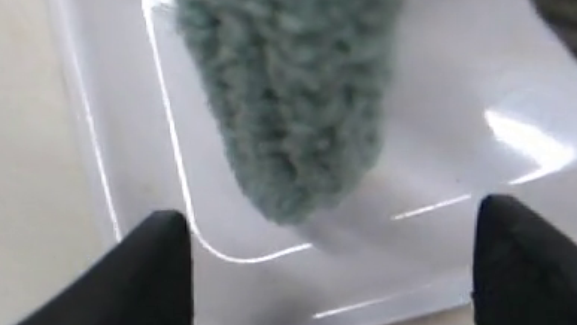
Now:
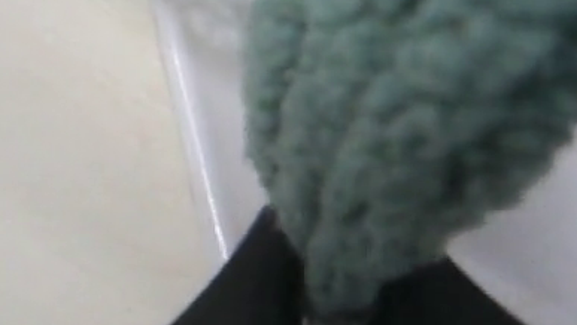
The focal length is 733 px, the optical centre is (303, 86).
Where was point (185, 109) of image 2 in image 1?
[61, 5]
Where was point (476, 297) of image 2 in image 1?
on the gripper
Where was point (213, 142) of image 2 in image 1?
[90, 37]
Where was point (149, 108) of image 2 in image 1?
[24, 4]
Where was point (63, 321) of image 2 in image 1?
out of view
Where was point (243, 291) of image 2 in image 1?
on the gripper
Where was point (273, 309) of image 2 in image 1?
on the gripper
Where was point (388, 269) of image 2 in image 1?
on the gripper
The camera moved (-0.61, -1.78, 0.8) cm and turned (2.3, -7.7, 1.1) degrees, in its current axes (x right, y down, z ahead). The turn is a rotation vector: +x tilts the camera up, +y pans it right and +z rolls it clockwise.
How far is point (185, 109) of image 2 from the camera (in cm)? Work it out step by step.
In image 1: (61, 5)
Lens distortion: small
Corrected for the turn = (61, 5) rotated by (-2.3, 7.7, -1.1) degrees = (166, 41)
Shift in y = 41 − 109 = -68 px
Pixels from centre = 41 − 86 = -45 px
Depth = (focal length × move down − pixels from centre × move ahead) / shift = (733 × (-1.78) − (-45) × 0.8) / (-68) = (-1304.74 − (-36)) / (-68) = -1268.74 / (-68) = 18.7 cm
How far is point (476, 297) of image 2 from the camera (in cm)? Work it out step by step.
In image 1: it moves with the camera, so can't triangulate
Depth by eye ≈ 8.4 cm
